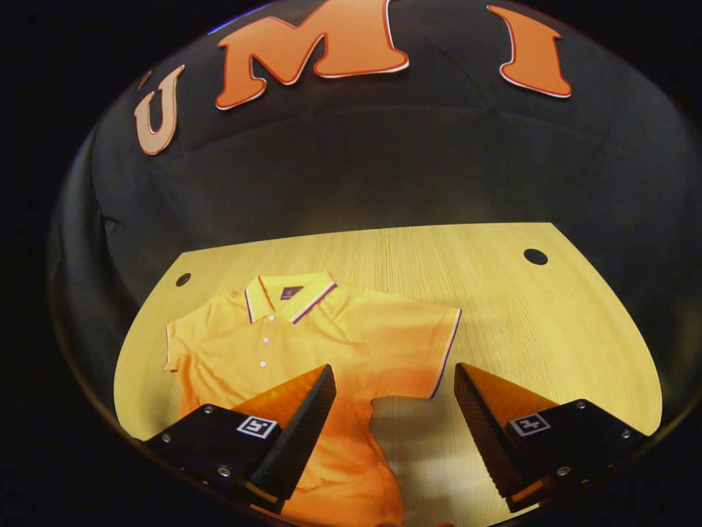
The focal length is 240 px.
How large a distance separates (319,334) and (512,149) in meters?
0.52

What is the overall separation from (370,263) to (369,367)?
0.23m

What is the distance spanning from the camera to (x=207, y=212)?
523 millimetres

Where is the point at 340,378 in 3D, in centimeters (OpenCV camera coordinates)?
(-1.9, 16.3, 26.3)

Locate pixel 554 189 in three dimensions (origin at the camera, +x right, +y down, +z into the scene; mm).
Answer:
(460, -207, 367)

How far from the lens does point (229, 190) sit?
476mm

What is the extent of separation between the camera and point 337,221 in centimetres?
52.9

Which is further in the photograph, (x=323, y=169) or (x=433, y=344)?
(x=323, y=169)

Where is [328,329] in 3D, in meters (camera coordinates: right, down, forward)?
(-0.035, 0.109, 0.332)

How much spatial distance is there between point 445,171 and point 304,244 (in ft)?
1.17

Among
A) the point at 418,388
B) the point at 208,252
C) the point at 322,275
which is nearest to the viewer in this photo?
the point at 418,388

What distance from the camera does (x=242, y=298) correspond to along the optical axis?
412 mm

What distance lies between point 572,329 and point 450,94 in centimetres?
48.4

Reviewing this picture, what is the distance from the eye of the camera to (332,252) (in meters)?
0.50

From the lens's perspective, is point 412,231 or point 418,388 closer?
point 418,388

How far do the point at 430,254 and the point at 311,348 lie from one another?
0.29 meters

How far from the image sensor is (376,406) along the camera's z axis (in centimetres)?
22.6

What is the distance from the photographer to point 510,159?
13.66 inches

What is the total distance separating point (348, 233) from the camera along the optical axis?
0.55 meters

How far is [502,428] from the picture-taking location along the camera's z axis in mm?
57

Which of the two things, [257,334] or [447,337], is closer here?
[447,337]

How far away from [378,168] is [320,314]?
317 millimetres

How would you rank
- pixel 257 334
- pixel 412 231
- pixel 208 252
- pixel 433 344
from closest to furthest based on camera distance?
pixel 433 344
pixel 257 334
pixel 412 231
pixel 208 252
